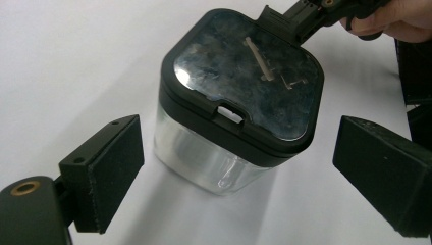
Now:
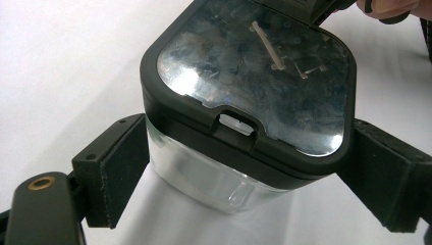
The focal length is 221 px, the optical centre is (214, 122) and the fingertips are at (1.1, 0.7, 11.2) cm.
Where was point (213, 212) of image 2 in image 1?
[205, 194]
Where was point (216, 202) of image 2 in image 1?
[209, 184]
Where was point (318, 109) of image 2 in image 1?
[291, 108]
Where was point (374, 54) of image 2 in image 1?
[352, 68]
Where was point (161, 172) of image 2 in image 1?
[164, 156]
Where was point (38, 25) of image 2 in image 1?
[54, 21]
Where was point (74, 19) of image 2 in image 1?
[87, 18]
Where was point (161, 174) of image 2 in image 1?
[164, 158]
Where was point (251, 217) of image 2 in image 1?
[236, 200]
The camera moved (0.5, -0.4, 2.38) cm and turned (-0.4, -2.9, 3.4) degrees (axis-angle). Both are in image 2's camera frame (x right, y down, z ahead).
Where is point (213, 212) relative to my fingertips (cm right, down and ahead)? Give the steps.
Match in image 1: (205, 194)
Lens distortion: small
Without the rotation = (205, 194) rotated by (0.4, 2.9, -3.4) degrees = (220, 192)
Shift in y = 192 - 212 = -20 px
Pixels from centre = 192 - 122 = 70 px
Depth = (focal length * move down - pixels from centre * move ahead) / shift = (221 * (-0.4) - 70 * 2.38) / (-20) = (-88.4 - 166.6) / (-20) = -255 / (-20) = 12.8 cm
Right of the camera = (x - centre x) * depth / focal length = (213 - 214) * 12.8 / 221 = -0.1 cm
Down from the camera = (y - centre y) * depth / focal length = (212 - 122) * 12.8 / 221 = 5.2 cm
Offset = (right, down, depth) - fingertips = (-0.1, 5.2, 12.8) - (1.1, 0.7, 11.2) = (-1.2, 4.5, 1.6) cm
Between the fingers? no
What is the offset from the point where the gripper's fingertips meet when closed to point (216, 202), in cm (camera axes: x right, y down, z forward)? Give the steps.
Match in image 1: (209, 184)
Lens distortion: small
Without the rotation = (209, 184) rotated by (0.4, 2.9, -3.4) degrees = (224, 182)
Shift in y = 182 - 202 = -20 px
Pixels from centre = 182 - 122 = 60 px
Depth = (focal length * move down - pixels from centre * move ahead) / shift = (221 * (-0.4) - 60 * 2.38) / (-20) = (-88.4 - 142.8) / (-20) = -231.2 / (-20) = 11.6 cm
Right of the camera = (x - centre x) * depth / focal length = (216 - 214) * 11.6 / 221 = 0.1 cm
Down from the camera = (y - centre y) * depth / focal length = (202 - 122) * 11.6 / 221 = 4.2 cm
Offset = (right, down, depth) - fingertips = (0.1, 4.2, 11.6) - (1.1, 0.7, 11.2) = (-1.0, 3.5, 0.4) cm
Between the fingers? no
